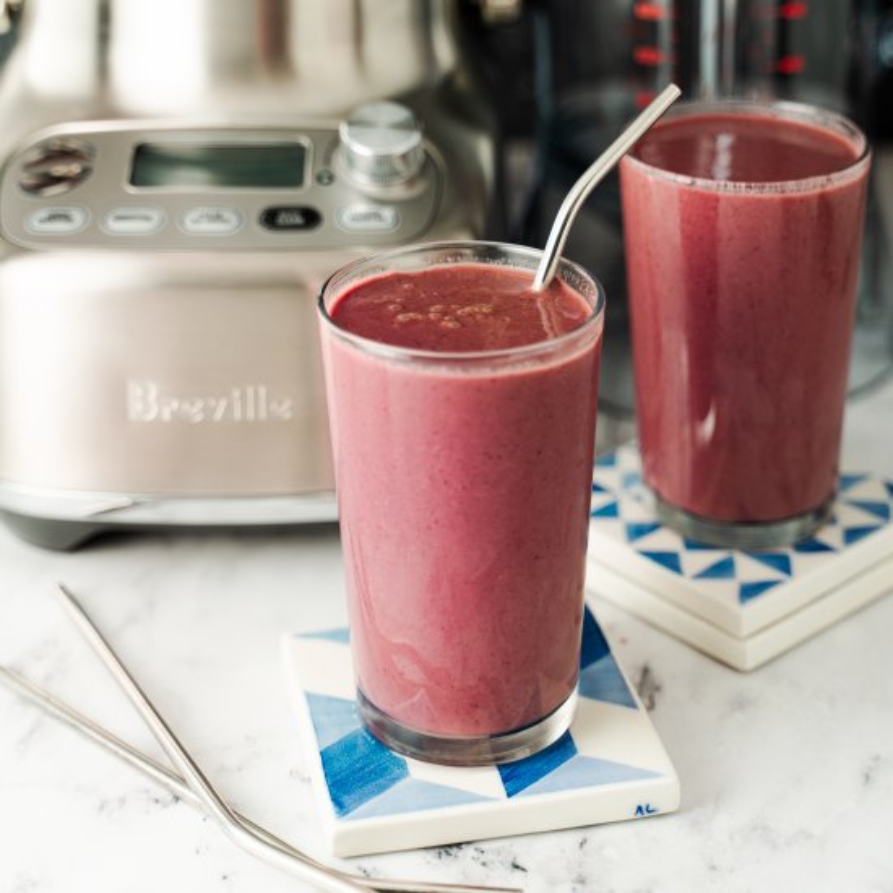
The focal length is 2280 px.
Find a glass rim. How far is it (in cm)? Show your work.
Position in the image: (463, 356)
Endpoints: (317, 301), (603, 304)
Size in pixels = √((603 - 317)² + (304 - 301)²) = 286 px
Real size ≈ 8.2 cm
Depth = focal length × real size / size in pixels = 2280 × 8.2 / 286 = 65.4 cm
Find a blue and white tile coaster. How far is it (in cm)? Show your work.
Position in the image: (473, 796)
Endpoints: (304, 754), (674, 770)
Size in pixels = √((674 - 304)² + (770 - 754)²) = 370 px
Real size ≈ 11.3 cm
Depth = focal length × real size / size in pixels = 2280 × 11.3 / 370 = 69.6 cm
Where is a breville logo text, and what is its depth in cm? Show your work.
Position in the image: (207, 406)
Endpoints: (127, 403), (293, 408)
Size in pixels = √((293 - 127)² + (408 - 403)²) = 166 px
Real size ≈ 5.8 cm
Depth = focal length × real size / size in pixels = 2280 × 5.8 / 166 = 79.7 cm
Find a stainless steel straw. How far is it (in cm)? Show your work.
Position in the image: (596, 179)
Endpoints: (533, 286), (668, 85)
Size in pixels = √((668 - 533)² + (286 - 85)²) = 242 px
Real size ≈ 7.2 cm
Depth = focal length × real size / size in pixels = 2280 × 7.2 / 242 = 67.8 cm
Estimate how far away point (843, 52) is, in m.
0.950
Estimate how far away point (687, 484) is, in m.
0.808
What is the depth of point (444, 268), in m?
0.696
